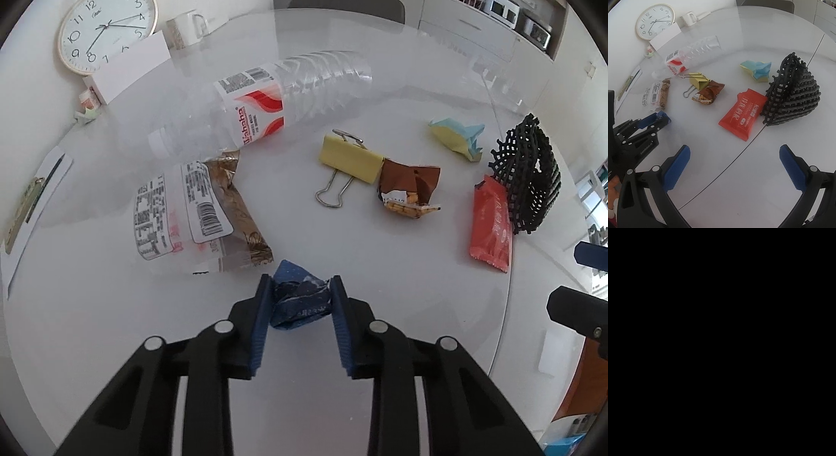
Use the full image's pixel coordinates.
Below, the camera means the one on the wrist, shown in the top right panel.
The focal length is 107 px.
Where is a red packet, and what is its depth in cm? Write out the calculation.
Pixel: (743, 112)
Opposite edges: (732, 133), (755, 91)
Span in pixels = √((755 − 732)² + (133 − 91)²) = 48 px
True span ≈ 8.1 cm
Depth = focal length × true span / span in pixels = 107 × 8.1 / 48 = 18.1 cm
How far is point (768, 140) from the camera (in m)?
0.169
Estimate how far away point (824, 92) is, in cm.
17.9
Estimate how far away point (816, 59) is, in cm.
21.5
